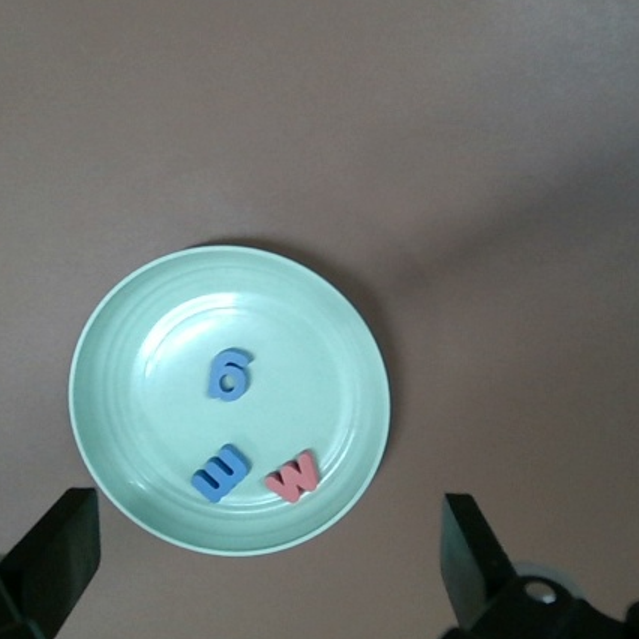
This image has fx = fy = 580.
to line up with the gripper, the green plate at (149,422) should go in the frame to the right.
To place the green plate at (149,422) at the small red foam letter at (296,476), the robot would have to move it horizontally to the right in the image.
